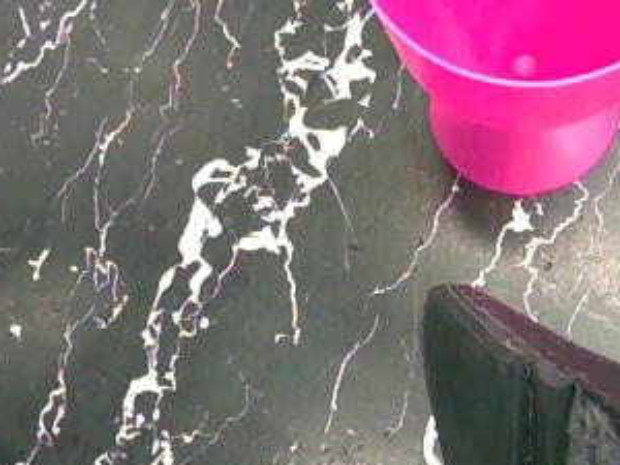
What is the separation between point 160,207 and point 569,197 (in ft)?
0.58

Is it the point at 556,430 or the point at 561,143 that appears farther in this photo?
the point at 561,143

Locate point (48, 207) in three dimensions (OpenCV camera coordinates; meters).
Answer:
(-0.129, -0.012, 0.391)

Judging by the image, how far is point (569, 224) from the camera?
1.100 ft

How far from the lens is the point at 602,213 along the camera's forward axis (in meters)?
0.33

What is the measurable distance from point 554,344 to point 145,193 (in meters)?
0.29

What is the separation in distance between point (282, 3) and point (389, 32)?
0.636ft

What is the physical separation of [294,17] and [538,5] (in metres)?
0.13

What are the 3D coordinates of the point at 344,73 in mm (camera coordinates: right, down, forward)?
(15, -71, 364)

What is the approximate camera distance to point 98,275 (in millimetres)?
380

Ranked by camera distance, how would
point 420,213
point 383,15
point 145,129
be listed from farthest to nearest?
point 145,129 → point 420,213 → point 383,15

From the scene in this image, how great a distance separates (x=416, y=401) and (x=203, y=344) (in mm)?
96

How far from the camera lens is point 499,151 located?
1.077 ft

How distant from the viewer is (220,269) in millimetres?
367

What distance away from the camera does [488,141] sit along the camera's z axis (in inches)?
12.89

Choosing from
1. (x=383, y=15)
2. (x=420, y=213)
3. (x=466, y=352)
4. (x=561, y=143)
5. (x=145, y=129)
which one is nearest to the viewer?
(x=466, y=352)

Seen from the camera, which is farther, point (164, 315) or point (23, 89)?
point (23, 89)

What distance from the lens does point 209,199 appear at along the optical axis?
0.37 m

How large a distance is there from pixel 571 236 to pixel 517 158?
0.04 metres

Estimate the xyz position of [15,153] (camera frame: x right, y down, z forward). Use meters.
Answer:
(-0.149, -0.040, 0.399)

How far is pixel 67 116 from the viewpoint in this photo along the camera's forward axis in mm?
394

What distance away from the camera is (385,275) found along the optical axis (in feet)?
1.15

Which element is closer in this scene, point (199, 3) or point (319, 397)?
point (319, 397)
